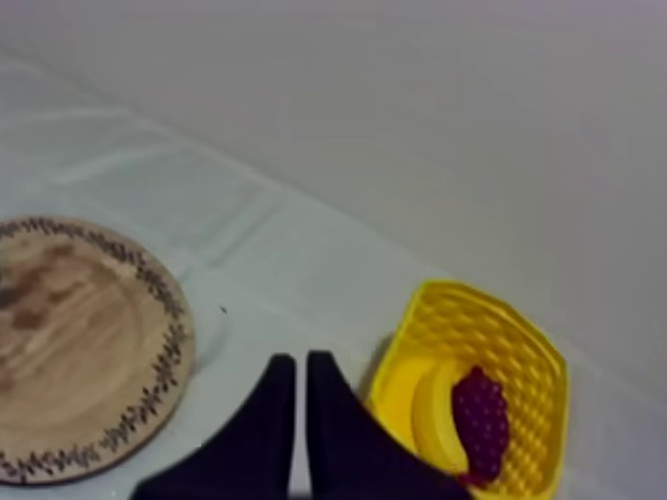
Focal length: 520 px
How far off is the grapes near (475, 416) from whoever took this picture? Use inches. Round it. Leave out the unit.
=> 18
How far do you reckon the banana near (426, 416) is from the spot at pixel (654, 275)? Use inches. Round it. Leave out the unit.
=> 15
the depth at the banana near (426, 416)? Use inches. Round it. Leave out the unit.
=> 18
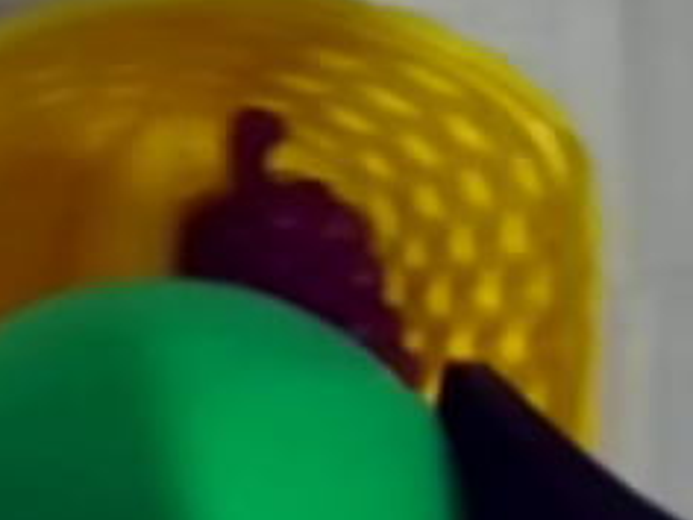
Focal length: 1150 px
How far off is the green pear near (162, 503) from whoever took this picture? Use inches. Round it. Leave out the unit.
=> 4
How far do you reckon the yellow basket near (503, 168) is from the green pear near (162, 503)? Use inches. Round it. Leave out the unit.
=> 9
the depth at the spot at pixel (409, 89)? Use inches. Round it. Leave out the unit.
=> 12
